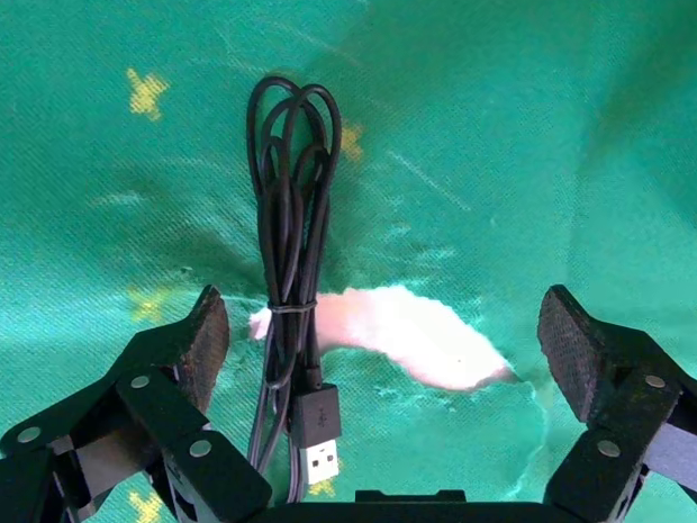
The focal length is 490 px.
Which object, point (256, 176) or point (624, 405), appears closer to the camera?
point (624, 405)

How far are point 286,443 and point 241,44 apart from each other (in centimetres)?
14.1

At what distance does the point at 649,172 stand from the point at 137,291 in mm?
205

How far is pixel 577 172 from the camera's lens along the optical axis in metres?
0.195

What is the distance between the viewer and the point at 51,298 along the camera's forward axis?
0.528 ft

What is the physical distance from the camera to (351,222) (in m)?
0.178

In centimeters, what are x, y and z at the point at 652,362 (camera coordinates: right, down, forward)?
(6.6, 2.2, 10.5)

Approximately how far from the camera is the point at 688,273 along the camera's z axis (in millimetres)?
210

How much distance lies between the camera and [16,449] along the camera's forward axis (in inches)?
3.31

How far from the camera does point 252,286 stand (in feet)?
0.570

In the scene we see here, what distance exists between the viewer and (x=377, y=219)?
0.180 metres

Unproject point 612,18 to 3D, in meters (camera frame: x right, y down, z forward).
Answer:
(0.104, -0.096, 0.193)

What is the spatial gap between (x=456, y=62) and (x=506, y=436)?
0.148 m

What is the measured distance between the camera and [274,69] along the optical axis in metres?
0.169

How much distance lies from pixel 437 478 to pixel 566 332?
0.309 ft

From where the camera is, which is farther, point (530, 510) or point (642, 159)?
point (642, 159)

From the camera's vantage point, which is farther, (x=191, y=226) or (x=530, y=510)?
(x=191, y=226)

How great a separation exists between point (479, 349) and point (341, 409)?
0.059m

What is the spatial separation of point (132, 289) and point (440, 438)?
0.420ft

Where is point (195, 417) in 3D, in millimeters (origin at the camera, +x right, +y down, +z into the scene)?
(-28, 28, 88)

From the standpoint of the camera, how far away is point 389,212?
0.594ft
